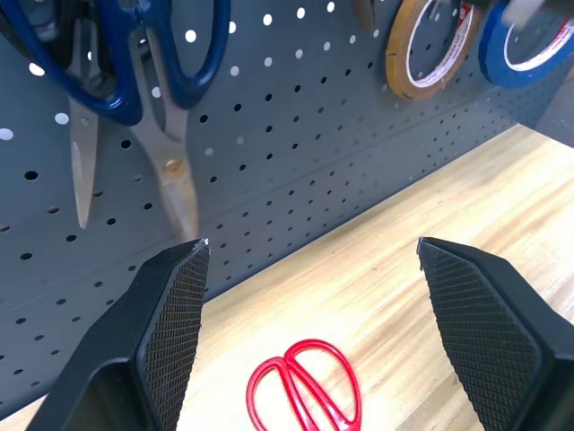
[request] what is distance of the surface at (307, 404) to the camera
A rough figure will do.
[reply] 28cm.
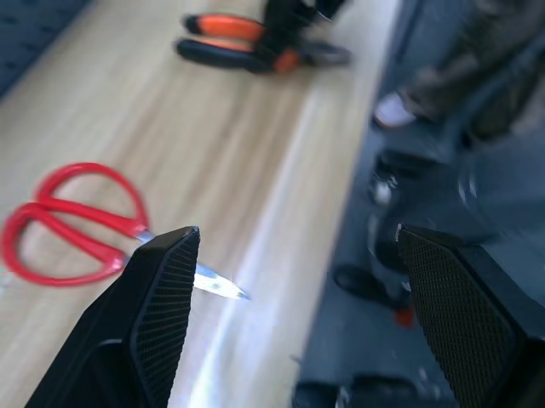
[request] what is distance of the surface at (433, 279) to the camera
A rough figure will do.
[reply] 9cm.
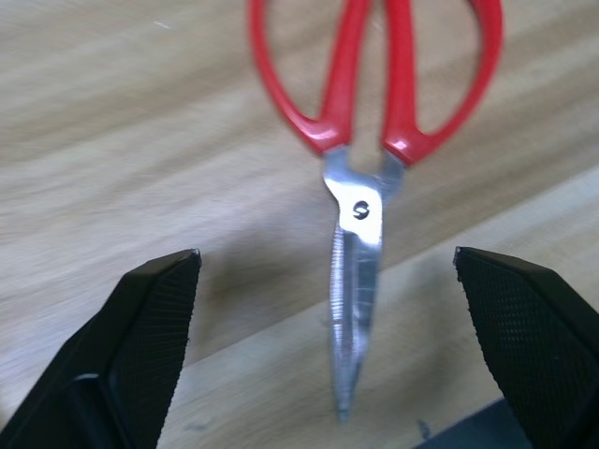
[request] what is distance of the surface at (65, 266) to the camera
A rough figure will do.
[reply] 12cm.
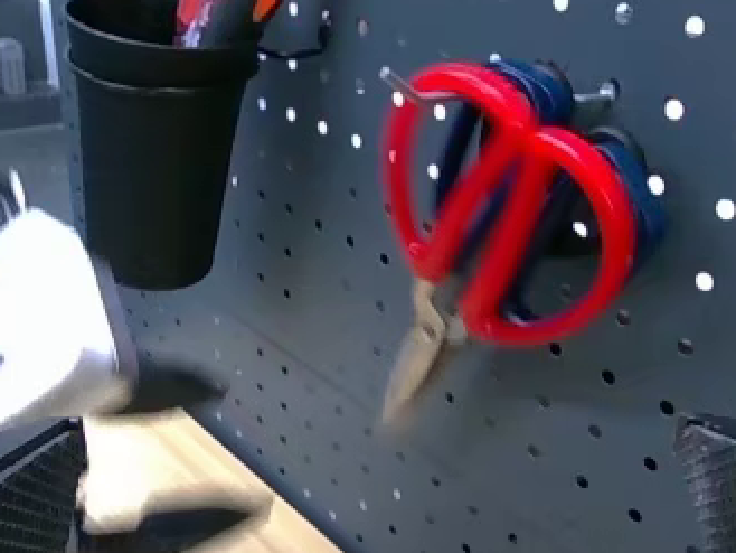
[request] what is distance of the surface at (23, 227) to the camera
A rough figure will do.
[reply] 22cm.
